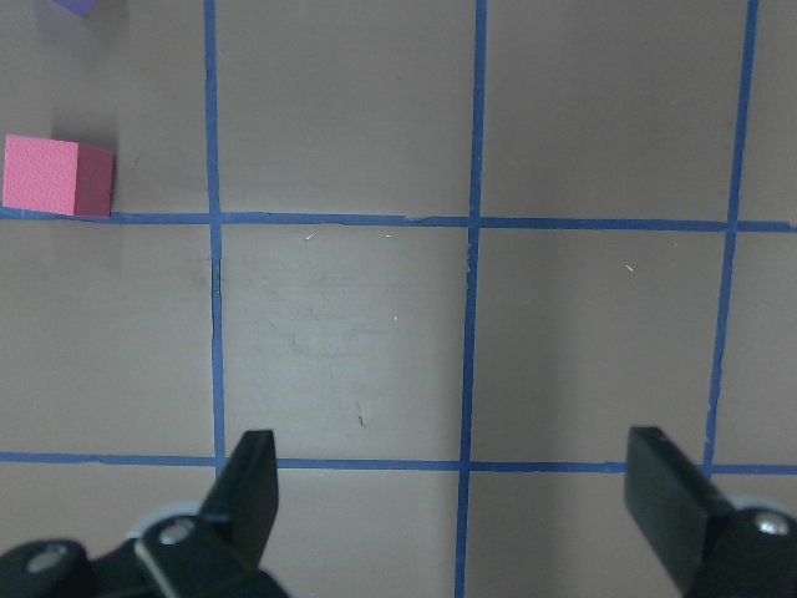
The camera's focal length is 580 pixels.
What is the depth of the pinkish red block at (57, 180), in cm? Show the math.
Real size ≈ 5.9 cm
Edges: (53, 213), (62, 141)
Size in pixels = √((62 - 53)² + (213 - 141)²) = 73 px
Depth = focal length × real size / size in pixels = 580 × 5.9 / 73 = 46.9 cm
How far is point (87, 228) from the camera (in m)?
0.537
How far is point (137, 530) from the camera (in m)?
0.580
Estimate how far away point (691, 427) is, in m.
0.570
